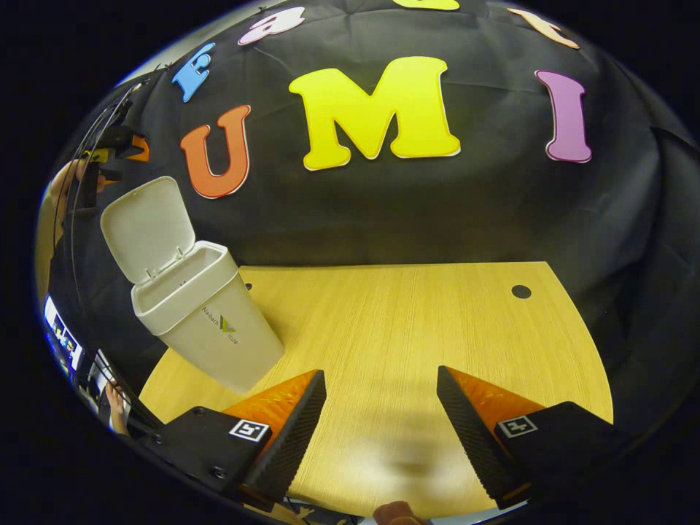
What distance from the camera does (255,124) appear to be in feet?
1.662

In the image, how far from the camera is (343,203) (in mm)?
581

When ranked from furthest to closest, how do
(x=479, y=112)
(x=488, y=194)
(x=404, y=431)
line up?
(x=488, y=194) → (x=479, y=112) → (x=404, y=431)

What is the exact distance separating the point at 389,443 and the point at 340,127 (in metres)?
0.715

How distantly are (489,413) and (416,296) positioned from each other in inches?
20.33

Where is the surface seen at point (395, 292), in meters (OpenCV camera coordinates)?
(0.119, 0.091, 0.601)

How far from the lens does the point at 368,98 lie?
395 mm

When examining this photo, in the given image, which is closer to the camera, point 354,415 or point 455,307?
point 354,415

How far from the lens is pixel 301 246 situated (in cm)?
71.4

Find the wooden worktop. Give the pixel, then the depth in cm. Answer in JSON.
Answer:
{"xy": [424, 328], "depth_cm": 47.8}

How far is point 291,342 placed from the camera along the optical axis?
1.678 ft

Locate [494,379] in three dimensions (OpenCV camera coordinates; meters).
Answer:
(0.260, 0.248, 0.318)

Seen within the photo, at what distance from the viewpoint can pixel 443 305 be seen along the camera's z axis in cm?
52.4

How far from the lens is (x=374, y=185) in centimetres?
53.1

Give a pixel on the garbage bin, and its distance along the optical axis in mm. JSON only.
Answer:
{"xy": [208, 320], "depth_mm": 320}

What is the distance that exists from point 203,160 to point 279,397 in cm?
84.4

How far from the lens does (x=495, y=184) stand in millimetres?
447

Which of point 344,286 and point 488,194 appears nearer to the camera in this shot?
point 488,194

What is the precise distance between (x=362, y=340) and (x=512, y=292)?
1.349 ft
